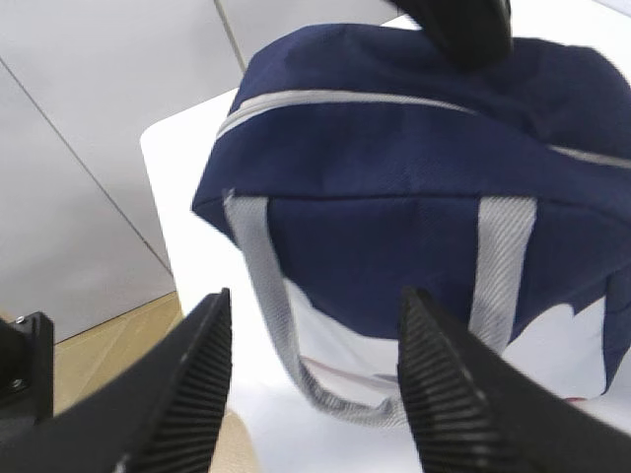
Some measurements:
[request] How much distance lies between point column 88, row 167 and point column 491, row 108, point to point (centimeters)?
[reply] approximately 108.4 cm
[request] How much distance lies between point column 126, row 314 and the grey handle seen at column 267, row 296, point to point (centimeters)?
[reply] approximately 144.8 cm
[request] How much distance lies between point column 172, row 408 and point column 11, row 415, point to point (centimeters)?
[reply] approximately 44.1 cm
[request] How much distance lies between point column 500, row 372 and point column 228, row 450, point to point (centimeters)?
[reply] approximately 33.2 cm
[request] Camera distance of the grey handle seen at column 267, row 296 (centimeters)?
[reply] approximately 22.5 cm
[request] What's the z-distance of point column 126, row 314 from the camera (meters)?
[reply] approximately 1.527 m
